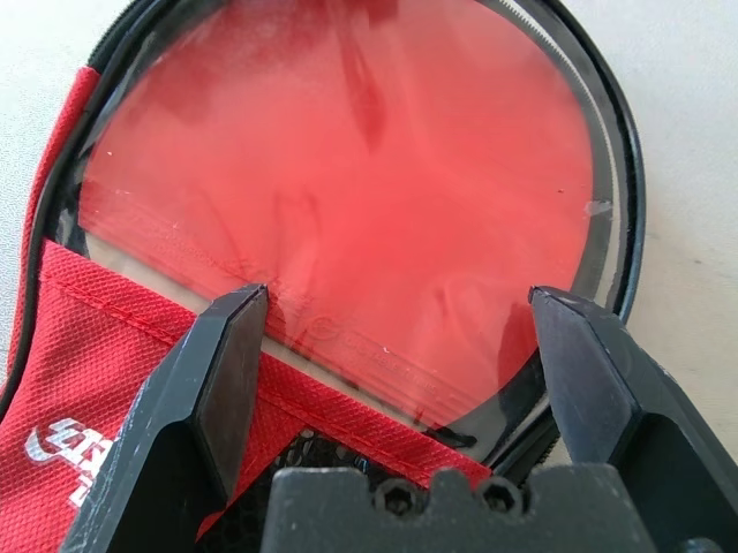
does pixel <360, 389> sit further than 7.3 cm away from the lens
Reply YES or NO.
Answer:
YES
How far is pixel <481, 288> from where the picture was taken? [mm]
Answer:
about 139 mm
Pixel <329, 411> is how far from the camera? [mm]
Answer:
about 114 mm
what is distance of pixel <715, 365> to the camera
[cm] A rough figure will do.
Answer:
about 13 cm
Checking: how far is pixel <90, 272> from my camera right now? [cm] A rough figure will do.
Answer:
about 13 cm
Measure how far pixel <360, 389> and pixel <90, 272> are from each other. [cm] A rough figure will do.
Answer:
about 8 cm
